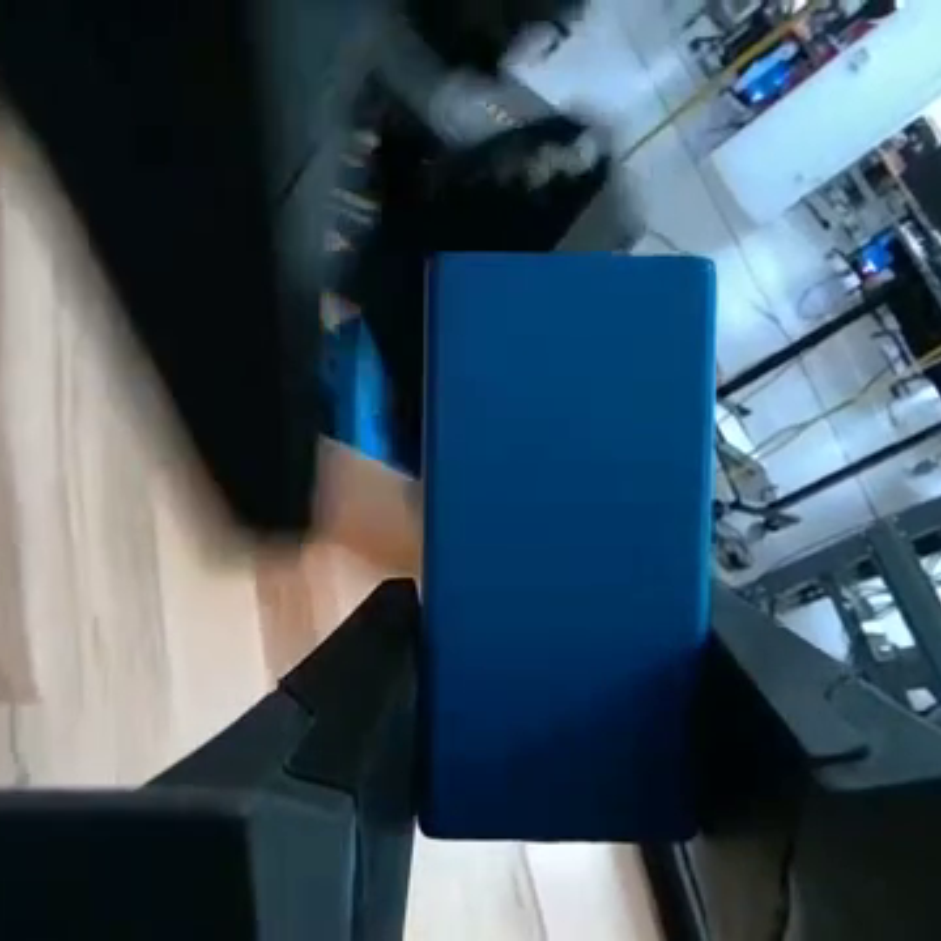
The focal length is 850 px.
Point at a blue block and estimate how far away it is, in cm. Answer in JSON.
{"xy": [571, 335], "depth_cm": 8.5}
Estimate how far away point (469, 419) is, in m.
0.085
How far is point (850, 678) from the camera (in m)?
0.075
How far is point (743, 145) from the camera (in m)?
4.157
